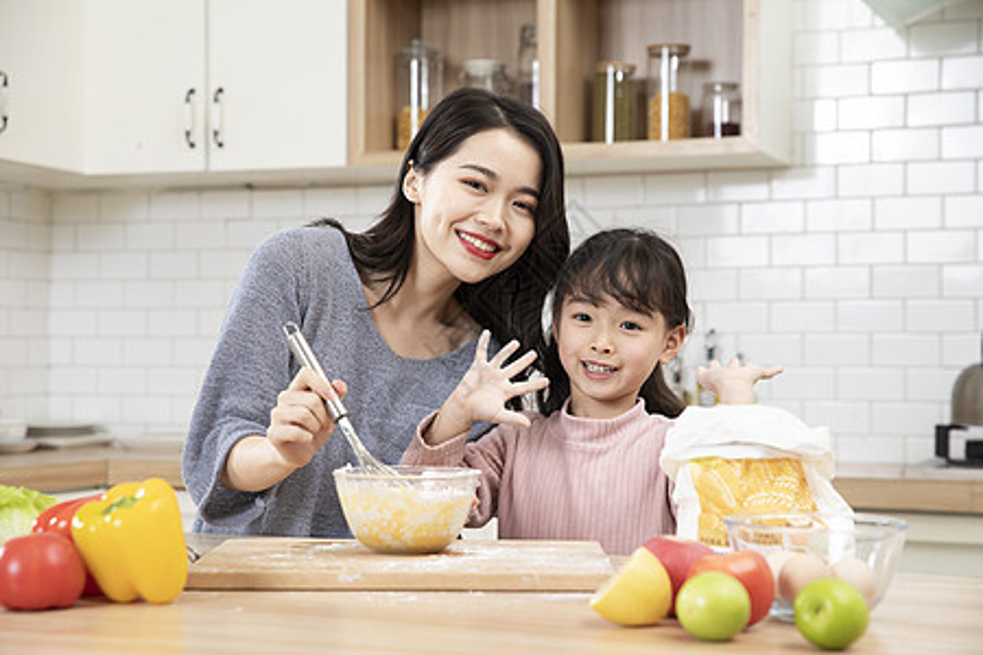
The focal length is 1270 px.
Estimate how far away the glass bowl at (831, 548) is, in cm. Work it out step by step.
Edge pixels: (729, 547), (905, 545)
Physical span ≈ 16.7 cm
Apparent span = √((905 - 729)² + (547 - 545)²) = 176 px
Depth = focal length × physical span / apparent span = 1270 × 16.7 / 176 = 120.5 cm
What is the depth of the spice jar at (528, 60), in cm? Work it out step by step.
Edge pixels: (528, 22), (528, 104)
Physical span ≈ 22.4 cm
Apparent span = 104 - 22 = 82 px
Depth = focal length × physical span / apparent span = 1270 × 22.4 / 82 = 346.9 cm
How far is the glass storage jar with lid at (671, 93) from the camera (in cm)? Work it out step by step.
Edge pixels: (668, 43), (668, 140)
Physical span ≈ 25.7 cm
Apparent span = 140 - 43 = 97 px
Depth = focal length × physical span / apparent span = 1270 × 25.7 / 97 = 336.5 cm
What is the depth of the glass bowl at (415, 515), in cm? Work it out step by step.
Edge pixels: (334, 484), (479, 484)
Physical span ≈ 17.2 cm
Apparent span = 479 - 334 = 145 px
Depth = focal length × physical span / apparent span = 1270 × 17.2 / 145 = 150.6 cm
